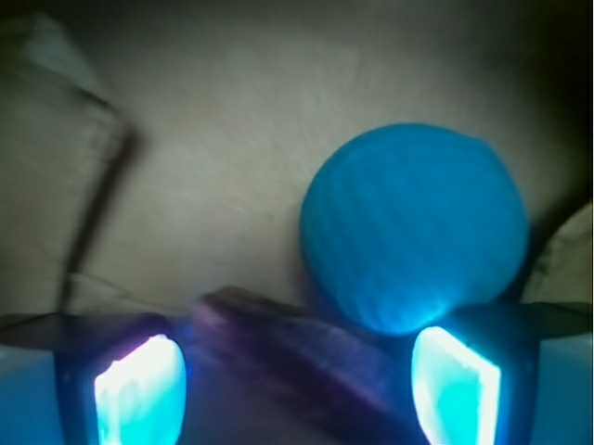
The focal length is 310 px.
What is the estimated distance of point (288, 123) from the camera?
75 mm

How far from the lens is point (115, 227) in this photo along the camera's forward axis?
69mm

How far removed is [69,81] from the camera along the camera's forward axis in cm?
6.4

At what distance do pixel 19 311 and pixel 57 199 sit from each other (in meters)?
0.027

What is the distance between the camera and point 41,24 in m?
0.067

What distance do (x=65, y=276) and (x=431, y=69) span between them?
4.07 inches

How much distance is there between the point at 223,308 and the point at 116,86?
0.193 feet

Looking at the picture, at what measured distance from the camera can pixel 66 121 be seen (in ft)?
0.212

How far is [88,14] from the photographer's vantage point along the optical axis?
0.230 ft

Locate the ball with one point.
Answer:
(413, 227)

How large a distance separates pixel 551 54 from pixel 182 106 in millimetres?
105

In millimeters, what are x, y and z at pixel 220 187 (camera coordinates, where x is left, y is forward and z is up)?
(15, 72, 9)

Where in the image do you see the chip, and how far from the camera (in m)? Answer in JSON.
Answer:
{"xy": [297, 348], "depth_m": 0.069}

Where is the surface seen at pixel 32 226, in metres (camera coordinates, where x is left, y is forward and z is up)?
(0.056, 0.065, 0.000)

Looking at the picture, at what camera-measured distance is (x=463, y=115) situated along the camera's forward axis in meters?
0.079

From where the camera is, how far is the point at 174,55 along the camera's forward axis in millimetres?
73
